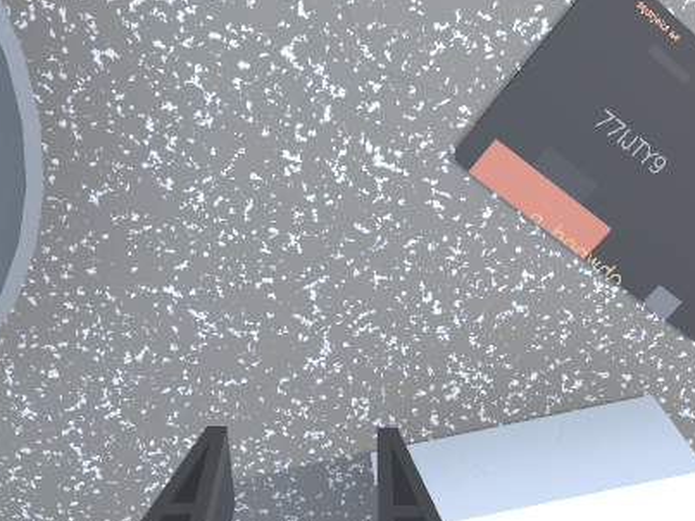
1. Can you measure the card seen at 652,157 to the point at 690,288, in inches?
1.5 in.
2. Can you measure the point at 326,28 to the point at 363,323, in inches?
2.9 in.
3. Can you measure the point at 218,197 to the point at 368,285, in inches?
1.7 in.
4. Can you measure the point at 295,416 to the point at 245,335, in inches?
1.1 in.
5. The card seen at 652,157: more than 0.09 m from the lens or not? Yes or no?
Yes.
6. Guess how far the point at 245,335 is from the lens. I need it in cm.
20.2 cm.
